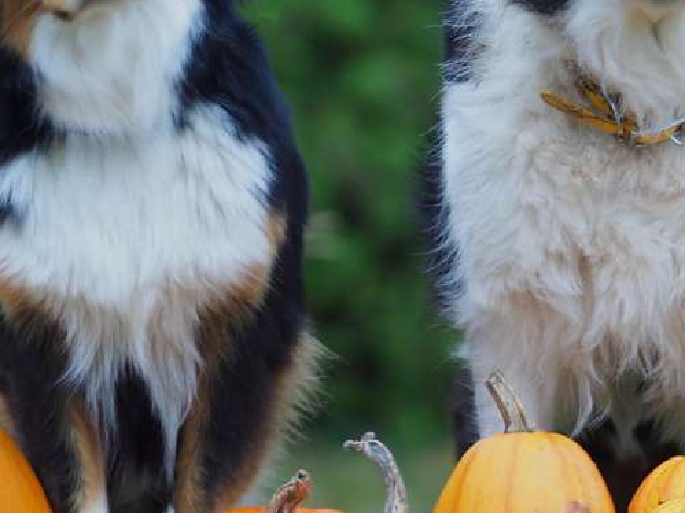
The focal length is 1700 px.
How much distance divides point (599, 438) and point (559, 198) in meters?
0.65

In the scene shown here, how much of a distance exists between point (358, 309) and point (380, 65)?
3.17 ft

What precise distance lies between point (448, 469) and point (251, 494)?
2.83 m

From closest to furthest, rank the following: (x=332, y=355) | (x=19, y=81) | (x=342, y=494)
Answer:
(x=19, y=81) → (x=332, y=355) → (x=342, y=494)

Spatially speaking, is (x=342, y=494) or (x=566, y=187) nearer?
(x=566, y=187)

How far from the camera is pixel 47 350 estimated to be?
10.5 ft

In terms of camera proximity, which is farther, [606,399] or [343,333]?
[343,333]

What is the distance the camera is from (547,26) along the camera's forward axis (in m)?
3.40

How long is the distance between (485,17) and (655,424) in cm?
94

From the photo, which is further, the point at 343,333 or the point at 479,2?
the point at 343,333

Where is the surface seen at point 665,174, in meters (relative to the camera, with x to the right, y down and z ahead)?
(0.63, -0.16, 3.31)

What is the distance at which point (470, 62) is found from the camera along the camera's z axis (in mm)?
3525

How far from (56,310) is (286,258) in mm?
467

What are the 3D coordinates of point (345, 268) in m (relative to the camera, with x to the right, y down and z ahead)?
(0.01, 0.04, 6.57)

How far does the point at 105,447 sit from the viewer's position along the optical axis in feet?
11.1

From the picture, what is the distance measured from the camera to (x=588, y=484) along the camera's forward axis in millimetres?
2960

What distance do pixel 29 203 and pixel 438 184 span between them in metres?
0.89

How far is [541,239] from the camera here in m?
3.33

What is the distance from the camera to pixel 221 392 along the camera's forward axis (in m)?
3.32

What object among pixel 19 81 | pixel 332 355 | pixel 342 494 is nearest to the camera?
pixel 19 81

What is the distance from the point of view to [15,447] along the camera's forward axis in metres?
3.22

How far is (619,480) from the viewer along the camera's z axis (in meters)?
3.74

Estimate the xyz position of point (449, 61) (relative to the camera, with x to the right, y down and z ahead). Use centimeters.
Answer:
(23, -42, 361)
